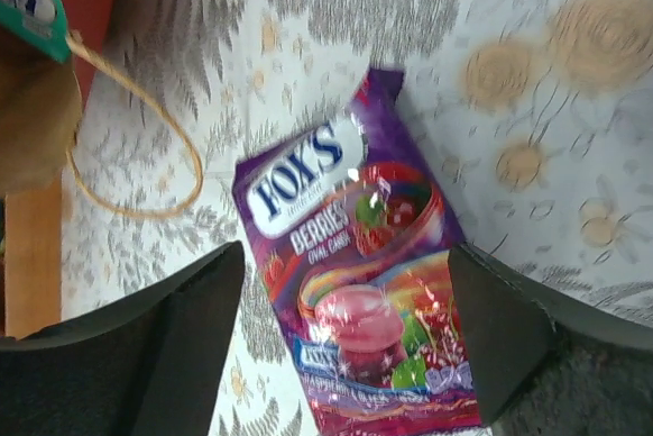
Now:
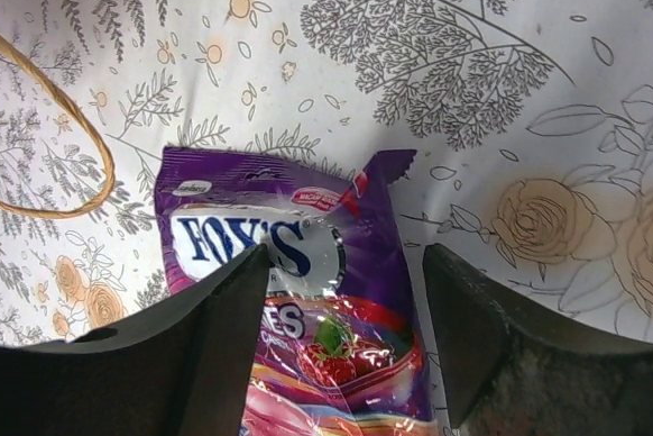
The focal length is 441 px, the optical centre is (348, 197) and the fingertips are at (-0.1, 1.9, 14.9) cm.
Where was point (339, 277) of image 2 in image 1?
[364, 154]
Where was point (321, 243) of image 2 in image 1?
[347, 132]
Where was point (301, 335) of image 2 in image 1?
[348, 221]
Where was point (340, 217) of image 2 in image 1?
[356, 107]
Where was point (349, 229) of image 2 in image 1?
[363, 113]
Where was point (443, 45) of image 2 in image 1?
out of view
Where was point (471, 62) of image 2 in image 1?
out of view
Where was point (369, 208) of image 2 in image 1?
[374, 97]
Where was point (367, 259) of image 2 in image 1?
[381, 132]
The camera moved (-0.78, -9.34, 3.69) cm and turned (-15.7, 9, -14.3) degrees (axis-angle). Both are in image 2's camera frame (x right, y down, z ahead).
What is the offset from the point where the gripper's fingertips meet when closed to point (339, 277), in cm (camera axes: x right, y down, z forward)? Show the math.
Match in image 1: (364, 154)
Lens distortion: small
With the camera's turn undone = (364, 154) rotated by (15.7, -9, 14.3) degrees = (320, 23)
Shift in y = 23 - 277 = -254 px
Pixels from centre = 23 - 197 = -174 px
Depth = (focal length · move down - pixels from centre · move ahead) / shift = (441 · (-9.34) - (-174) · 3.69) / (-254) = (-4118.94 - (-642.06)) / (-254) = -3476.88 / (-254) = 13.7 cm
Right of the camera = (x - centre x) · depth / focal length = (339 - 348) · 13.7 / 441 = -0.3 cm
Down from the camera = (y - centre y) · depth / focal length = (277 - 197) · 13.7 / 441 = 2.5 cm
From the fingertips = (right, down, depth) - fingertips = (-0.3, 2.5, 13.7) - (-0.1, 1.9, 14.9) = (-0.2, 0.6, -1.2) cm
Would the fingertips close on that exact spot? yes
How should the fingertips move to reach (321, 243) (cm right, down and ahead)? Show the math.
Match in image 1: (347, 132)
Lens distortion: small
With the camera's turn undone = (347, 132) rotated by (15.7, -9, 14.3) degrees = (308, -8)
Shift in y = -8 - 243 = -251 px
Pixels from centre = -8 - 197 = -205 px
Depth = (focal length · move down - pixels from centre · move ahead) / shift = (441 · (-9.34) - (-205) · 3.69) / (-251) = (-4118.94 - (-756.45)) / (-251) = -3362.49 / (-251) = 13.4 cm
Right of the camera = (x - centre x) · depth / focal length = (321 - 348) · 13.4 / 441 = -0.8 cm
Down from the camera = (y - centre y) · depth / focal length = (243 - 197) · 13.4 / 441 = 1.4 cm
From the fingertips = (right, down, depth) - fingertips = (-0.8, 1.4, 13.4) - (-0.1, 1.9, 14.9) = (-0.7, -0.5, -1.5) cm
Would the fingertips close on that exact spot? maybe
